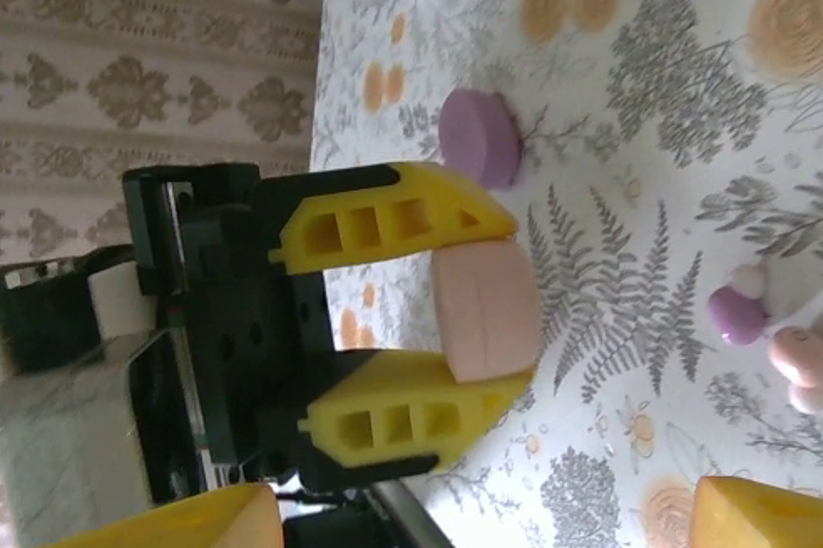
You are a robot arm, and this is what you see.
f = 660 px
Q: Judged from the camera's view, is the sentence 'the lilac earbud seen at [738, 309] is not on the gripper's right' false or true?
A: False
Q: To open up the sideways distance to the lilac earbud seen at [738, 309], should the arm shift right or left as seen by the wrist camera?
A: Left
